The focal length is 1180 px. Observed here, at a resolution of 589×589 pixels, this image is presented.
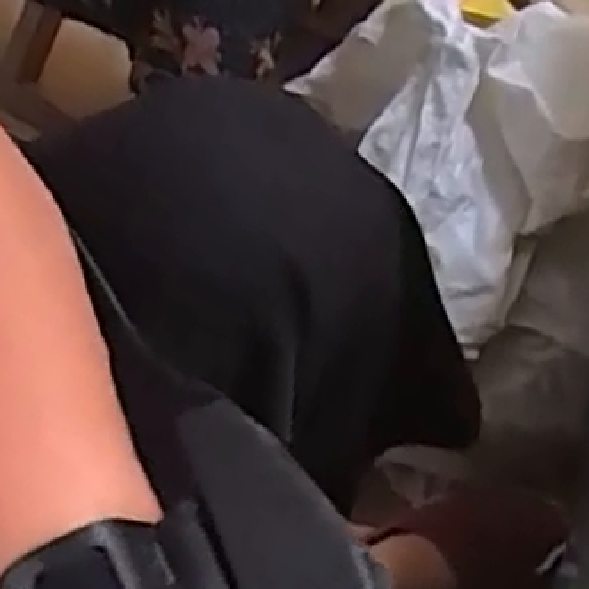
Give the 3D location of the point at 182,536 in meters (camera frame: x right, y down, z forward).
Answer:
(-0.028, 0.060, 0.300)

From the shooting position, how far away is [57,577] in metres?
0.28

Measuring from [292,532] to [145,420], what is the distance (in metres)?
0.06

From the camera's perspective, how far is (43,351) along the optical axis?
1.051 feet

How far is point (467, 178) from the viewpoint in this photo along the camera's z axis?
751 mm

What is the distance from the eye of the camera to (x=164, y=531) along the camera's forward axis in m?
0.30

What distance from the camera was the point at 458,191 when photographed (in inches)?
29.05

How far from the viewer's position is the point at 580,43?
817mm

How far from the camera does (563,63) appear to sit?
0.80m

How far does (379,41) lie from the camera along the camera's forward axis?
0.76 m

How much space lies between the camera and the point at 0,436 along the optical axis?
0.31 m

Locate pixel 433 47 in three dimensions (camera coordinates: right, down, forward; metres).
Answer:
(0.086, -0.153, 0.718)

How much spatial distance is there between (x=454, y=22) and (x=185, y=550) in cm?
50.0

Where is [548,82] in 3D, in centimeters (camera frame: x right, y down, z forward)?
(16.9, -14.1, 77.2)

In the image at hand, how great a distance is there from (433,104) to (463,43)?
5.4 cm

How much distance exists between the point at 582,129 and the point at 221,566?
1.666ft
